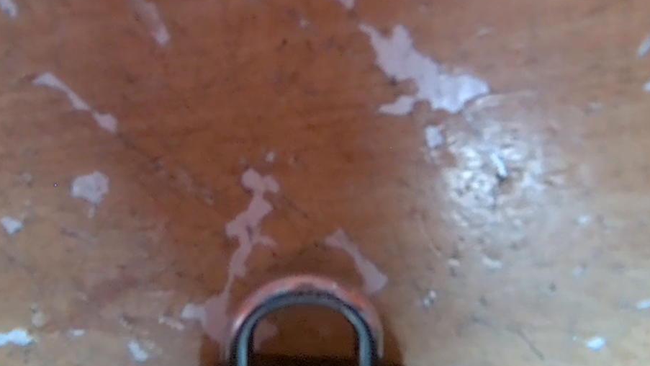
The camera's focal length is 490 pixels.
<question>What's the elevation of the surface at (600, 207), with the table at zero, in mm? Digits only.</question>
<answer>0</answer>
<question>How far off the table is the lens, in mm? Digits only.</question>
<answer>70</answer>
